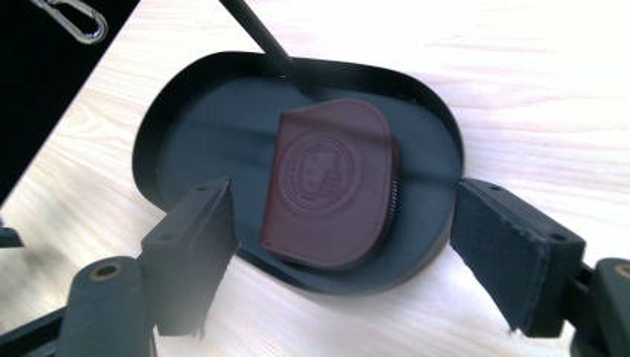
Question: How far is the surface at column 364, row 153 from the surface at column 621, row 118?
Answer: Around 0.140m.

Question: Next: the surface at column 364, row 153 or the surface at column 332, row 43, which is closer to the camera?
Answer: I'd say the surface at column 364, row 153.

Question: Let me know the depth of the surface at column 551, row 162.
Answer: The camera is 0.181m from the surface at column 551, row 162.

